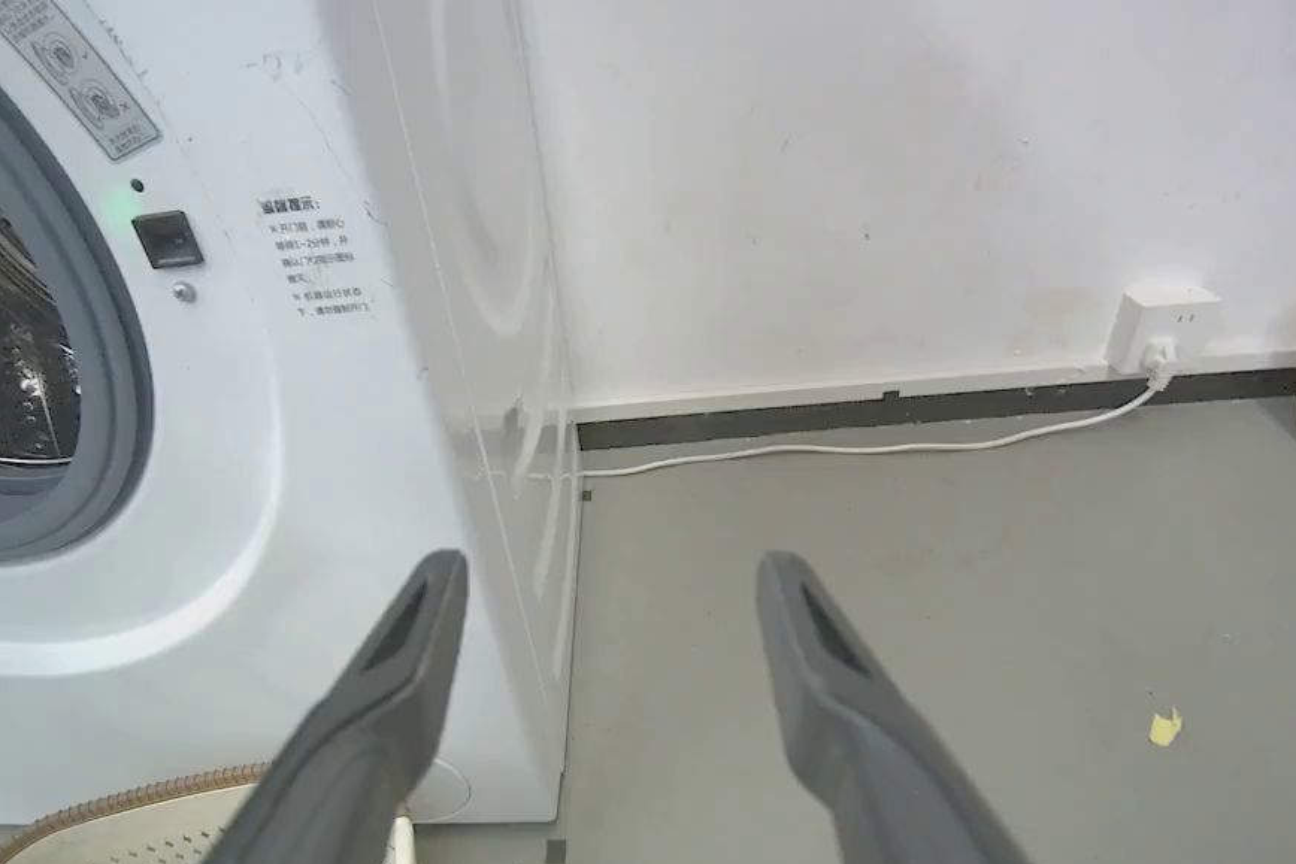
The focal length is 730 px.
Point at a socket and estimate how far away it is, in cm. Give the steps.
Position in the image: (1169, 311)
Edges: (1113, 329), (1217, 329)
Span in pixels = 1217 - 1113 = 104 px
True span: about 11.3 cm
Distance = focal length * true span / span in pixels = 730 * 11.3 / 104 = 79.3 cm
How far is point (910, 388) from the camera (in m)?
0.890
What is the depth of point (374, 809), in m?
0.074
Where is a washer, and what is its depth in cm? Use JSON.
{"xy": [100, 370], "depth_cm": 33.7}
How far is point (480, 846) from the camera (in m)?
0.587
